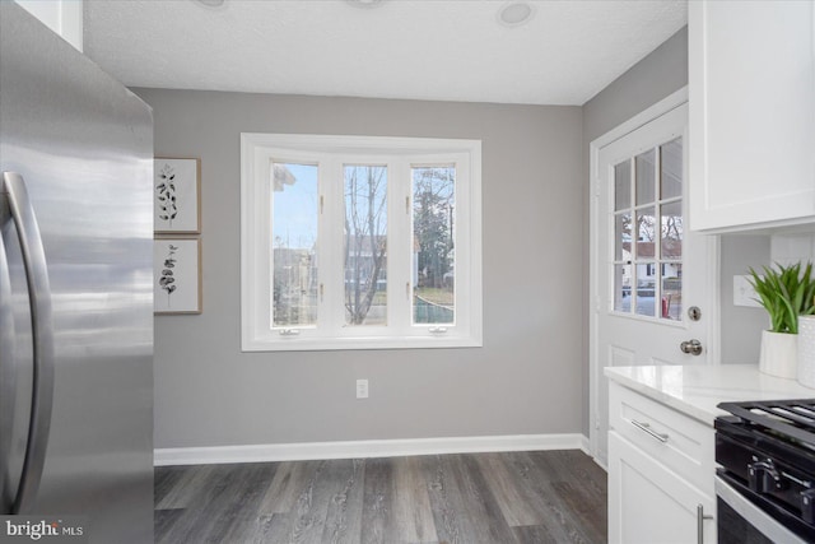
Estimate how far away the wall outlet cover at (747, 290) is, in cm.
149.8
